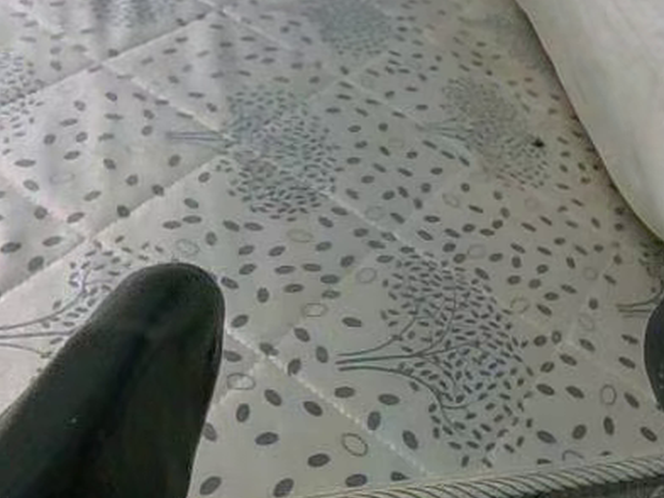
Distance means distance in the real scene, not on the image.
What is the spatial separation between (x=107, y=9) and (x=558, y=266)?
319 mm

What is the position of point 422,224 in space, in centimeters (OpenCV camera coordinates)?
(4.9, -1.3, 36.3)

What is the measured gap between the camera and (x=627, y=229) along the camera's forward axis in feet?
1.286

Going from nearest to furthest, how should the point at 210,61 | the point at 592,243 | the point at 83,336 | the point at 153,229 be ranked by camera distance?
the point at 83,336, the point at 153,229, the point at 592,243, the point at 210,61

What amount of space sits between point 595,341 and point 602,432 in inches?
2.00

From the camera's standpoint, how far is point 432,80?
460mm

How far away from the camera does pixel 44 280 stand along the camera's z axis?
1.011 feet

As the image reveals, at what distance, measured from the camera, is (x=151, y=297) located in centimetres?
8.9

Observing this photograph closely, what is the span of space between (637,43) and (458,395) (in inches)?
8.17

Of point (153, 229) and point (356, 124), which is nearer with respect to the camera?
point (153, 229)

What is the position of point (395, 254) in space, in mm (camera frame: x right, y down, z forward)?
(33, 3, 345)

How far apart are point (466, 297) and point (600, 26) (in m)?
0.173

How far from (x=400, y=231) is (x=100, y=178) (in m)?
0.152

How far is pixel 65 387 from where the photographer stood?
0.070 m

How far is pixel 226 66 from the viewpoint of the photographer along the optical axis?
428 millimetres

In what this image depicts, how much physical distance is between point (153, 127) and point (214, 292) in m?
0.299

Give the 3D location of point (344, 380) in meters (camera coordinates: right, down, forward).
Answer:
(0.006, 0.057, 0.295)

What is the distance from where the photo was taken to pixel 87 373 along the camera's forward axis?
7.2 centimetres

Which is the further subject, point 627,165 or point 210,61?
point 210,61

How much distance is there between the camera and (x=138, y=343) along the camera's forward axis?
0.078 m

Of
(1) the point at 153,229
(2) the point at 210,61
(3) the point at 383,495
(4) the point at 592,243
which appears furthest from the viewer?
(2) the point at 210,61

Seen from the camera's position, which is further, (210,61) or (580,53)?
(210,61)

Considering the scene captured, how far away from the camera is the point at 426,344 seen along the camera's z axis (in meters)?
0.312
